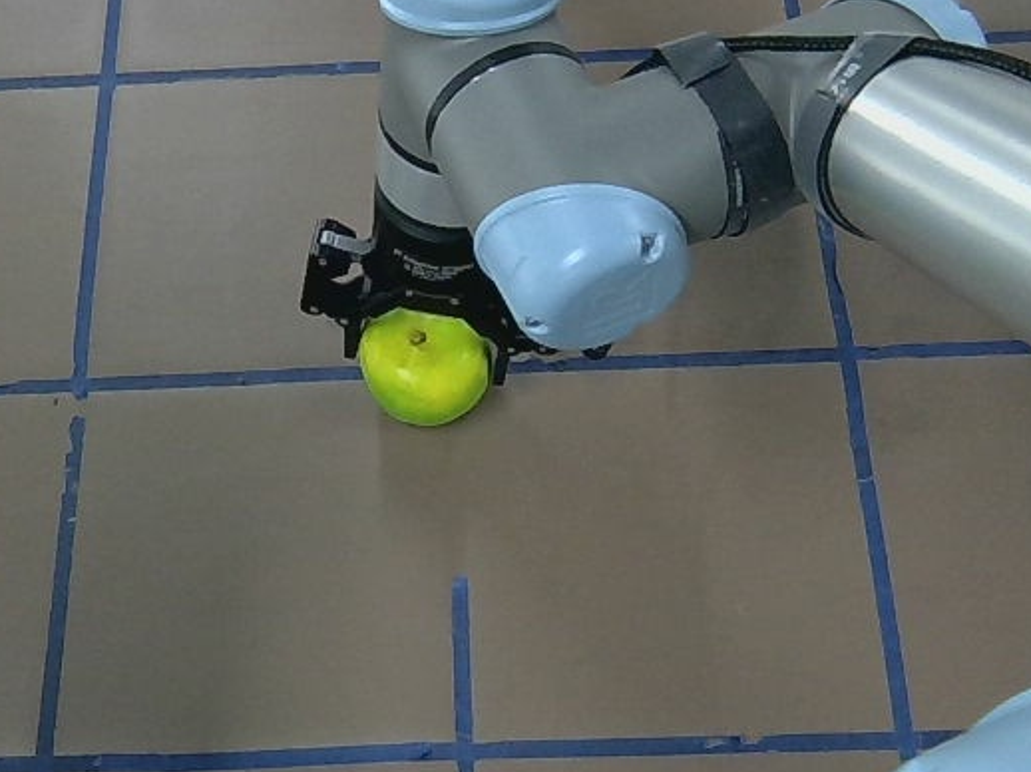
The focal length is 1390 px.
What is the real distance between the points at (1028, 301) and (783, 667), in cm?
40.9
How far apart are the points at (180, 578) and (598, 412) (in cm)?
27.5
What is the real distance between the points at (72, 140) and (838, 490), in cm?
56.8
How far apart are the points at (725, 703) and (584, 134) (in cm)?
38.4
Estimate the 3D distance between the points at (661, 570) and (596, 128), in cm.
35.7
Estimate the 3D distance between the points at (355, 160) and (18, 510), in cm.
32.2
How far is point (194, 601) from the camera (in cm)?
83.1
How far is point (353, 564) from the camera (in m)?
0.833
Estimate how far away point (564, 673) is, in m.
0.799
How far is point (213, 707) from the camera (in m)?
0.803
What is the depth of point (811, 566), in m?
0.821
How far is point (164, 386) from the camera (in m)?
0.894
